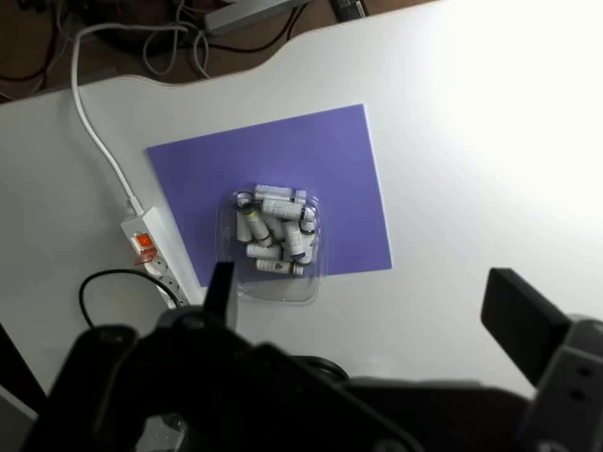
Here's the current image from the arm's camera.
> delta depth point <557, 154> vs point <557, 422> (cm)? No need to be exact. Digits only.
54
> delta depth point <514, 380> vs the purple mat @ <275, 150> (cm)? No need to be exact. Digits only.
15
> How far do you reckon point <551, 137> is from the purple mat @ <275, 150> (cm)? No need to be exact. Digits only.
36
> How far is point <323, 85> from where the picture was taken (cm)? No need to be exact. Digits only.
61
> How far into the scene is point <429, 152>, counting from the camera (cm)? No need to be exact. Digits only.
63
